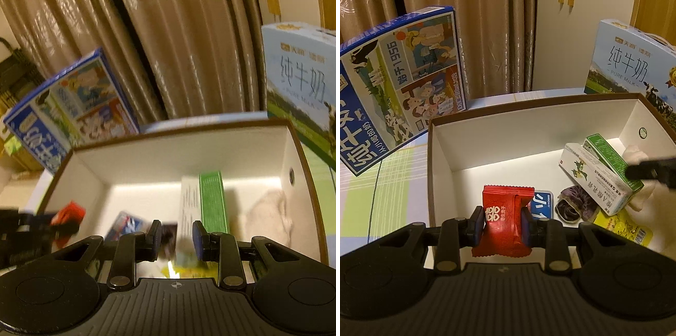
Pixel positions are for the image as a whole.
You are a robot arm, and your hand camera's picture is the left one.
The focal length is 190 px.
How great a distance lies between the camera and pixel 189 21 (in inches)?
36.13

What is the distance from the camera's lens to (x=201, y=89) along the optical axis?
1.279 metres

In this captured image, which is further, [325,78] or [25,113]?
[25,113]

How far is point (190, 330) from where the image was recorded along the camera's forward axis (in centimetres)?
3.5

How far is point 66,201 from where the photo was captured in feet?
0.958

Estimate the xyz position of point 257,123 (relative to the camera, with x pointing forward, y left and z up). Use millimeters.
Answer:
(211, -107, 55)

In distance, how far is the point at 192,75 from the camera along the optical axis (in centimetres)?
120.1

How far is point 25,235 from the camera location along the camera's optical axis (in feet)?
0.436

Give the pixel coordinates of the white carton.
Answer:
(190, 207)

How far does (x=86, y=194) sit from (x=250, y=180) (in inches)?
11.49

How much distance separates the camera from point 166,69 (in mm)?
1214

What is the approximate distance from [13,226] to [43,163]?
30.9 cm

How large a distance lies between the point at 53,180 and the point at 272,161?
337 millimetres

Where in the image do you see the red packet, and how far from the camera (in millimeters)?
(69,215), 213 millimeters

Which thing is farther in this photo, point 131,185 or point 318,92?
point 131,185

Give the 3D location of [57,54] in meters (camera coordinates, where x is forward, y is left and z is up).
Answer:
(1.212, 0.923, 0.957)

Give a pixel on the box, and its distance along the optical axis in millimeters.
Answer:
(176, 129), 247 millimeters

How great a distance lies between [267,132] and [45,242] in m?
0.272

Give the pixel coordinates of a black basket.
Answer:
(6,70)

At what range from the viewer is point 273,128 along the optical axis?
0.206 m

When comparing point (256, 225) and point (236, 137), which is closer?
point (256, 225)
